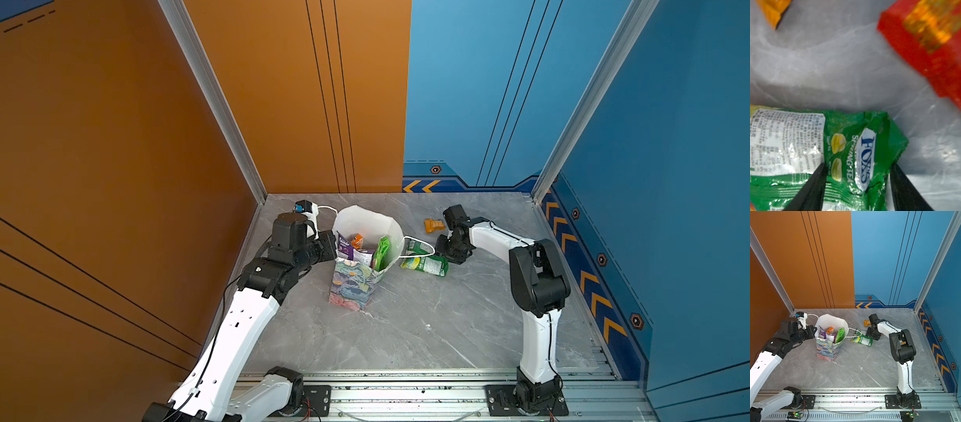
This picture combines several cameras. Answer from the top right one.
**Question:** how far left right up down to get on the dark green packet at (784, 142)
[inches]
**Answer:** Left: 2 in, up: 1 in.

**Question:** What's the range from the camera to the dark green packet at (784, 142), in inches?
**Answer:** 3 in.

